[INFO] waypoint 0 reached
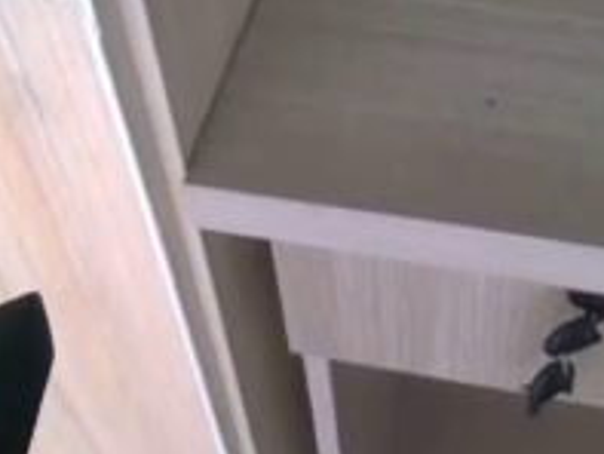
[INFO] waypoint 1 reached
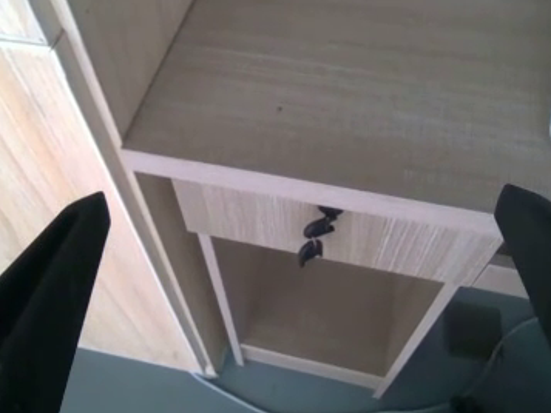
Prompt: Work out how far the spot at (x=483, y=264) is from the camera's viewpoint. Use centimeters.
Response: 47.5

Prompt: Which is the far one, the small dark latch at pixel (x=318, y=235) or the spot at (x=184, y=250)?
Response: spot at (x=184, y=250)

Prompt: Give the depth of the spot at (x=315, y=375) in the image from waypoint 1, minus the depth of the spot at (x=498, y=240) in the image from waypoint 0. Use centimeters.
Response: 62.6

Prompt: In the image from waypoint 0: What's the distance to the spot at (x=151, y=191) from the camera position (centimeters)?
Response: 42.5

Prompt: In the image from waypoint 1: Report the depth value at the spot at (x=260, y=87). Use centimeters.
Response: 45.6

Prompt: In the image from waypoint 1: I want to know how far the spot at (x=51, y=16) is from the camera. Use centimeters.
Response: 31.1

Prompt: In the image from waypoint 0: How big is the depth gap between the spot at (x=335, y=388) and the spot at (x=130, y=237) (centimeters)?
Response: 18.0

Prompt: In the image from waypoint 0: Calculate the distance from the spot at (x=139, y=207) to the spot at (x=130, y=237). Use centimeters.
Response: 2.5

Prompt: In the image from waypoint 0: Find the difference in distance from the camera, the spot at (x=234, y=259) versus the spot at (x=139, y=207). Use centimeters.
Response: 7.7

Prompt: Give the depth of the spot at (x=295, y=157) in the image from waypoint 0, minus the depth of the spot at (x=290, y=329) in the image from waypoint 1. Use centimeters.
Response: -52.1

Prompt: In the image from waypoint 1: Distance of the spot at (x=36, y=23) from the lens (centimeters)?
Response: 30.2

